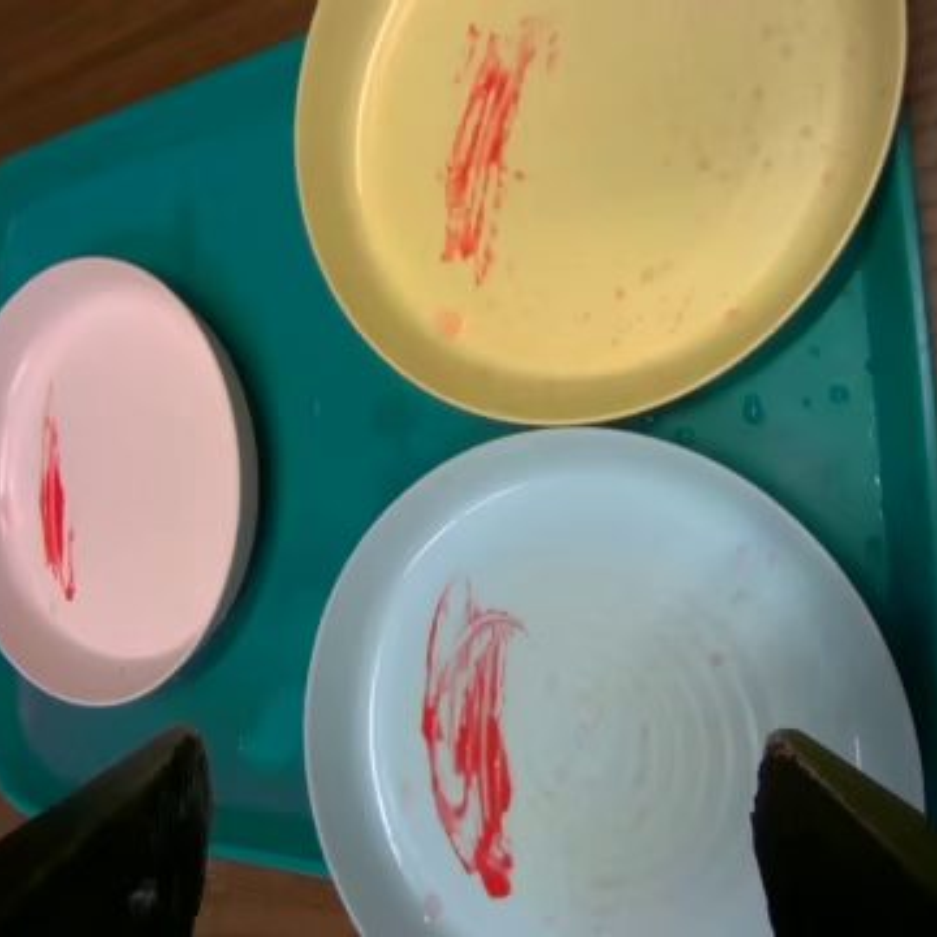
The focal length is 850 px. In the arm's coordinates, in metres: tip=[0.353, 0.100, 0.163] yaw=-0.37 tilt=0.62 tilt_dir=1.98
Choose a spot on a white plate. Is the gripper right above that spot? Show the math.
White plate: pixel (657, 610)
Where the gripper would land: (735, 594)
Error right in the picture ≈ -0.023 m
Error up in the picture ≈ -0.007 m
Picture right, in the arm's axes = (cos(yaw), sin(yaw)) = (cos(-0.37), sin(-0.37)) = (0.932, -0.362)
Picture up, in the arm's axes = (-sin(yaw), cos(yaw)) = (0.362, 0.932)
Move = error right × picture right + error up × picture up = -0.023 × (0.932, -0.362) + (-0.007) × (0.362, 0.932) = (-0.024, 0.002) m
New position = tip + move = (0.353, 0.100) + (-0.024, 0.002) = (0.329, 0.102) m
Distance to move = √((-0.024)² + 0.002²) = 0.024 m
Lined up (within 0.02 m)? 0.024 ≥ 0.02, so no
